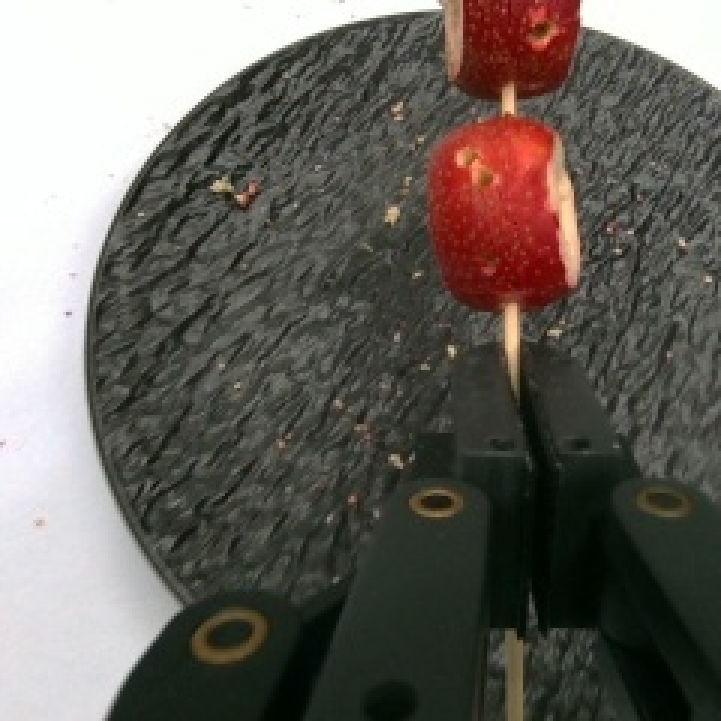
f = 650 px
**In the photo, does the cored fruit @ (500,187) lie right or left of the black textured plate @ (283,328)?**
right

**Check this for me: is the cored fruit @ (500,187) narrower than 10 mm?**
no

**With the camera as the reference point, is the cored fruit @ (500,187) farther or closer than the black textured plate @ (283,328)?**
closer

**Image-space vertical direction of the cored fruit @ (500,187) relative to the black textured plate @ (283,328): up or down?**
up

